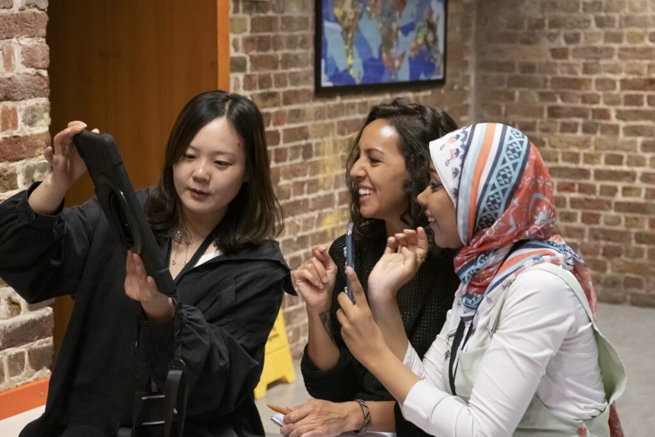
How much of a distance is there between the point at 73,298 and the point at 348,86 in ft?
10.4

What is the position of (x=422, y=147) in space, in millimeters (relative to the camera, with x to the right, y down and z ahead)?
(264, -197, 2559)

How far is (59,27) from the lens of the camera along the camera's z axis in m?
4.18

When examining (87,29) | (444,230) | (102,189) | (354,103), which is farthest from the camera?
(354,103)

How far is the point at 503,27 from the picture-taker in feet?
21.9

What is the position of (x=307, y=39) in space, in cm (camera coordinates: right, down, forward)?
(-11, -96, 496)

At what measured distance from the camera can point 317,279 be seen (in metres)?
2.27

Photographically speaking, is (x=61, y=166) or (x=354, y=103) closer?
(x=61, y=166)

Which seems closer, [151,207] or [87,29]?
[151,207]

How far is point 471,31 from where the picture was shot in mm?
6719

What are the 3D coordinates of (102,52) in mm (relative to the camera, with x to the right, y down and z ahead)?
(-1001, -736, 4090)

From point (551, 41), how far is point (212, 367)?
198 inches

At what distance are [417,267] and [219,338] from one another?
0.48 m

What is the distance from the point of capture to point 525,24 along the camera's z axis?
6.55 meters

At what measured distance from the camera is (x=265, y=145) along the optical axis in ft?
7.73

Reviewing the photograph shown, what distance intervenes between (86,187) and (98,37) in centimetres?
68

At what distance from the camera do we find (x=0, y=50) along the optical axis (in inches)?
109

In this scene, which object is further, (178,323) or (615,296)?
(615,296)

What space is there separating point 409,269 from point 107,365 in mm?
743

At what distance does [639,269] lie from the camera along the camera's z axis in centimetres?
633

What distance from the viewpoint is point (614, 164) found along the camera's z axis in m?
6.35

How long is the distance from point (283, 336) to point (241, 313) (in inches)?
102

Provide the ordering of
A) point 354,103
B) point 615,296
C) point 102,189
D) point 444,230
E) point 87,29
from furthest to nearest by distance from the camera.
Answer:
point 615,296 > point 354,103 > point 87,29 > point 444,230 > point 102,189
